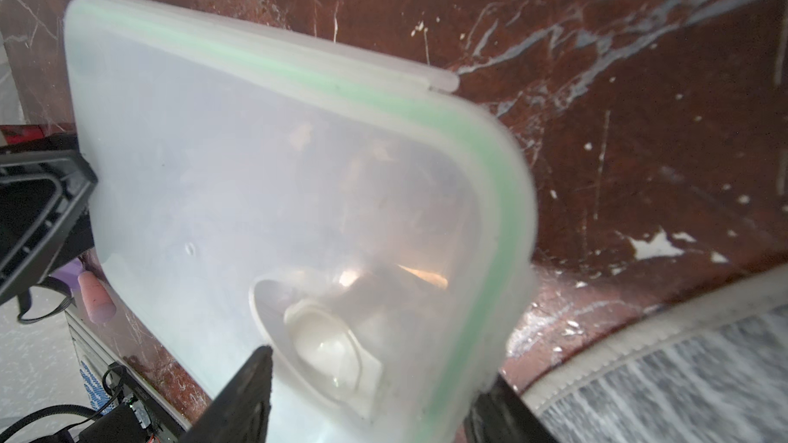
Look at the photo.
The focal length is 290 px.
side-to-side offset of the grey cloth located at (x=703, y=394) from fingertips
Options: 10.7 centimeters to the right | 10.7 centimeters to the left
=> 10.7 centimeters to the right
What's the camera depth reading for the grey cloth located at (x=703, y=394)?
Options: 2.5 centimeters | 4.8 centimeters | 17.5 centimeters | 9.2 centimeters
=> 9.2 centimeters
